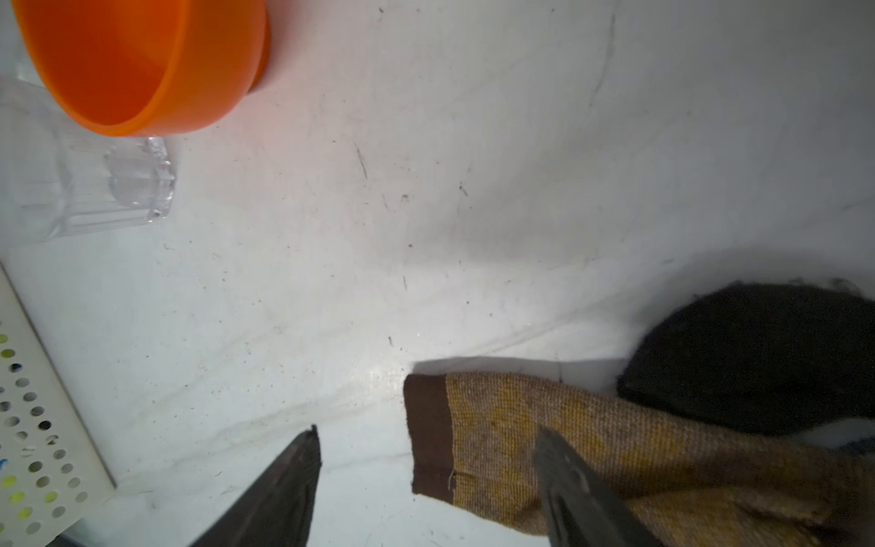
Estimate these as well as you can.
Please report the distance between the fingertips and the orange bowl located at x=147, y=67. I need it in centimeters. ~20.9 cm
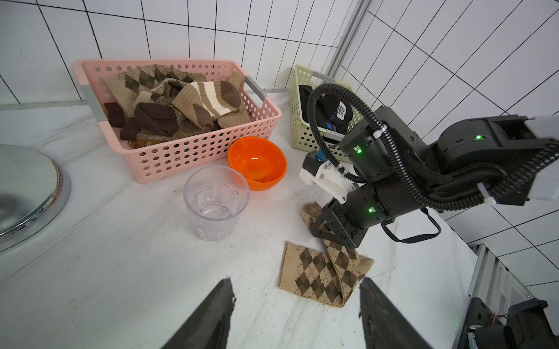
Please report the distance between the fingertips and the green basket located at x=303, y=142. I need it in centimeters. ~41.9 cm
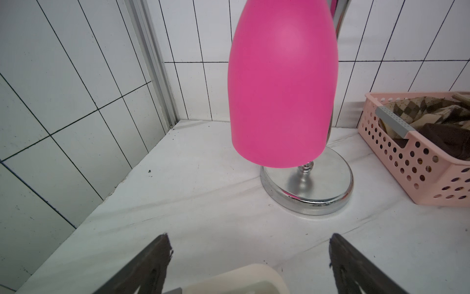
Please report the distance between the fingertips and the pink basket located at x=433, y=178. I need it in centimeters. ~26.3 cm
